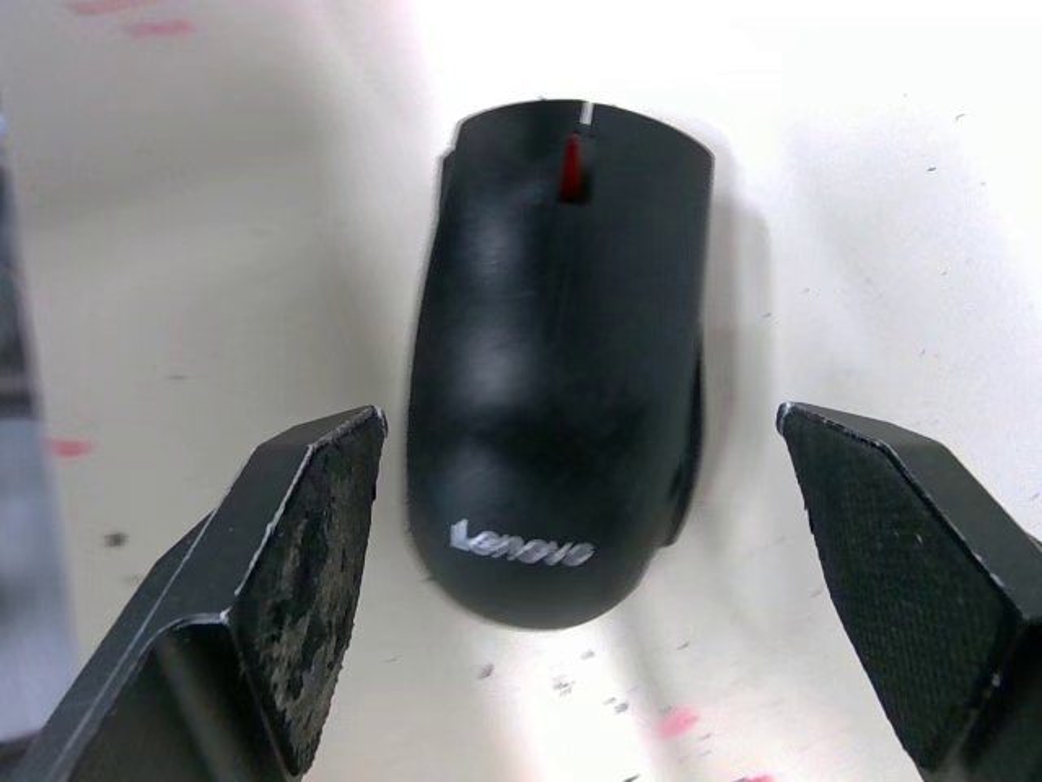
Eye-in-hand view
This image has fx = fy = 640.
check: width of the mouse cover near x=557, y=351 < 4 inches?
Yes.
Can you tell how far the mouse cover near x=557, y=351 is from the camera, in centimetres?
11.9 centimetres.
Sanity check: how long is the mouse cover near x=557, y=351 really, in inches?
4.2 inches.
